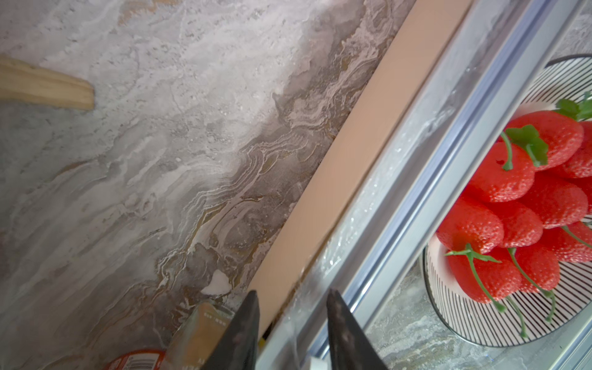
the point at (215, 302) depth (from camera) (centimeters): 15.7
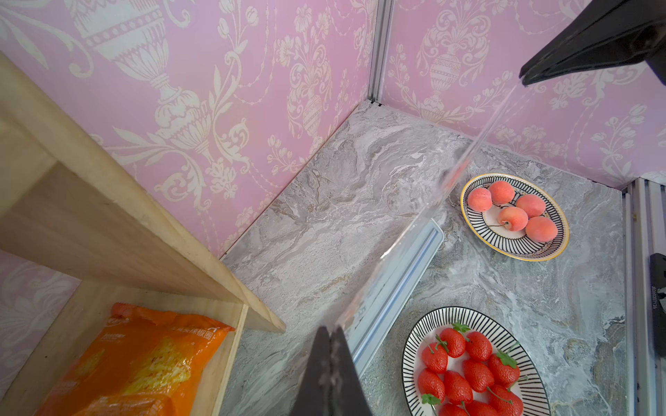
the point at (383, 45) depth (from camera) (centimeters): 70.5
